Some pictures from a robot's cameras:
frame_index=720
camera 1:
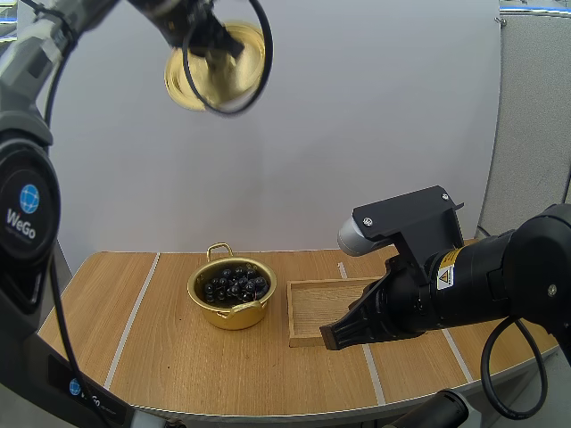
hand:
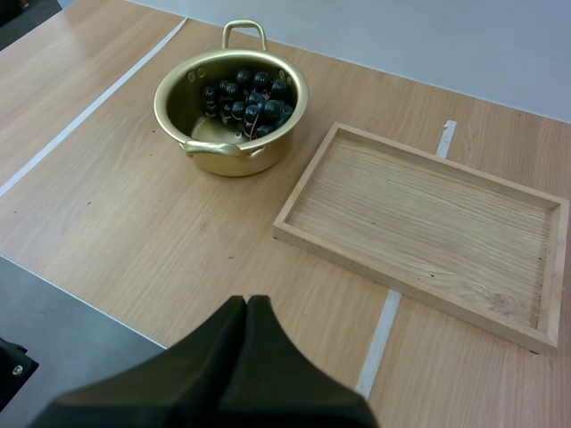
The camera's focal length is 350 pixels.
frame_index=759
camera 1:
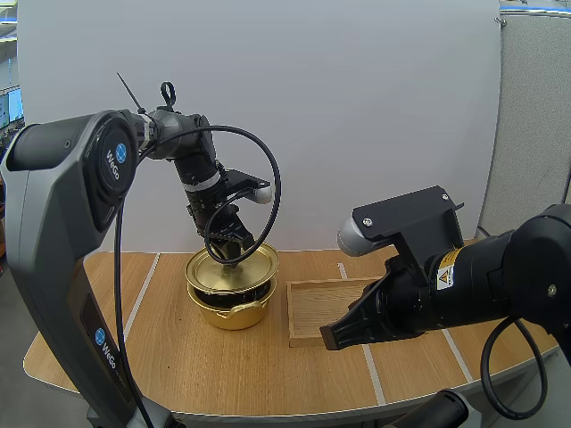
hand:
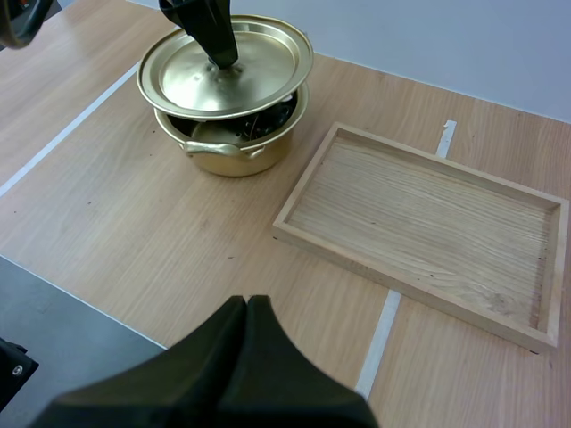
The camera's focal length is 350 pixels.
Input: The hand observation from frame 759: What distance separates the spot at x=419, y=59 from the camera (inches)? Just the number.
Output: 18.3
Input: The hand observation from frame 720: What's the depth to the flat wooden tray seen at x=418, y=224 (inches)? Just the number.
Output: 14.1
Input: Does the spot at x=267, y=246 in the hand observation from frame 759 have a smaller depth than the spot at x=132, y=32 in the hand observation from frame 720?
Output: yes
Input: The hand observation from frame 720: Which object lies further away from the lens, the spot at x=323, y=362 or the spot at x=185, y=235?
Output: spot at x=185, y=235
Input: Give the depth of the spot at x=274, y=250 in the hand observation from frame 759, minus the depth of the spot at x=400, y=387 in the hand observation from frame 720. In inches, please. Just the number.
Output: 2.7
